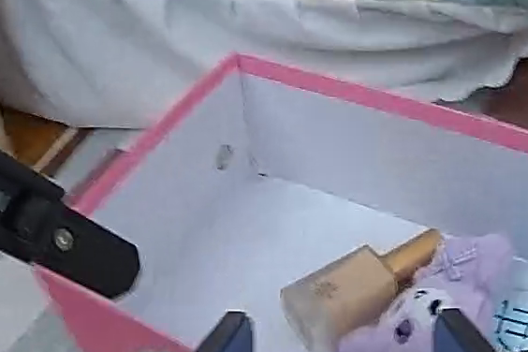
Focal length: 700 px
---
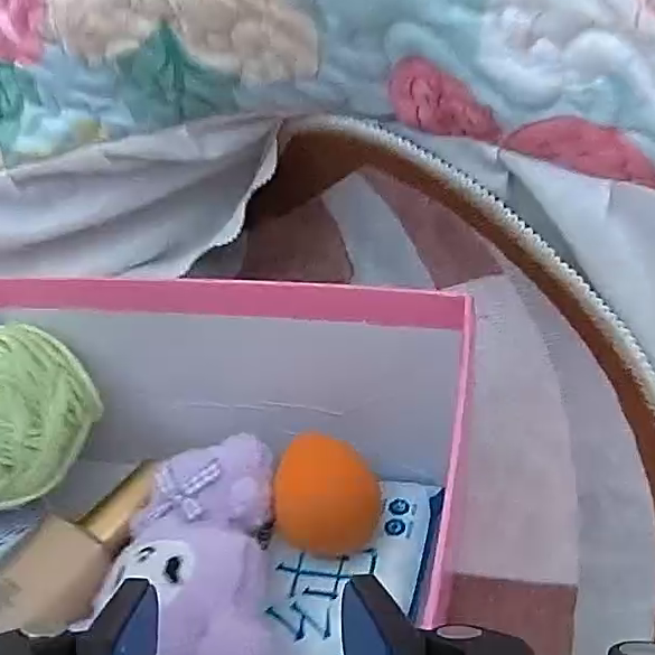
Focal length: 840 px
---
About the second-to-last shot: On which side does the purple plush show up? Right.
